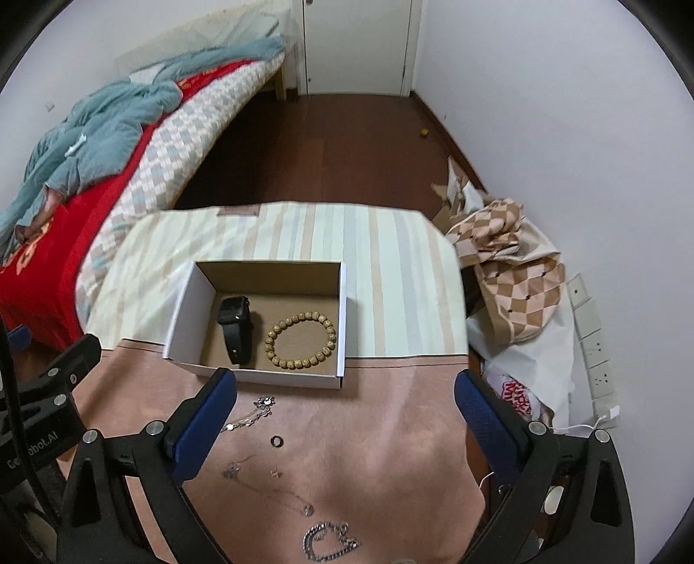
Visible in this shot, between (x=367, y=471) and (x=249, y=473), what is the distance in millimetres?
127

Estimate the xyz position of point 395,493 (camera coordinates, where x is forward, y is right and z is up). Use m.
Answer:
(0.221, 0.053, -0.209)

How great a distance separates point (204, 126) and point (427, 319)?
31.95 inches

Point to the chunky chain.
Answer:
(330, 542)

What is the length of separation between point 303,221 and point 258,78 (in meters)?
1.160

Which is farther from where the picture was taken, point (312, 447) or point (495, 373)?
point (495, 373)

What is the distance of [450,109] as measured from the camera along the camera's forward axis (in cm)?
121.2

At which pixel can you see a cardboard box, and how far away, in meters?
(186,316), 0.259 meters

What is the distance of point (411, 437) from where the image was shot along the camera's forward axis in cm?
25.3

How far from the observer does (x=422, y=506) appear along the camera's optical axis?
0.696 ft

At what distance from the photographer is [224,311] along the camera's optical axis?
0.270 metres

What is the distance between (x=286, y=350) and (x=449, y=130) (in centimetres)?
159.7

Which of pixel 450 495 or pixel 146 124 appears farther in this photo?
pixel 146 124

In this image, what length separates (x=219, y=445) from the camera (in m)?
0.240

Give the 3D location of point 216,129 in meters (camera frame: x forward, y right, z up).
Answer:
(0.647, -0.400, 0.513)

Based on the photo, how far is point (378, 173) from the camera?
1.171m

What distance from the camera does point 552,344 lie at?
1.830 ft

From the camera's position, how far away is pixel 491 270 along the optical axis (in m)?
0.688

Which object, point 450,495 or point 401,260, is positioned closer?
point 450,495
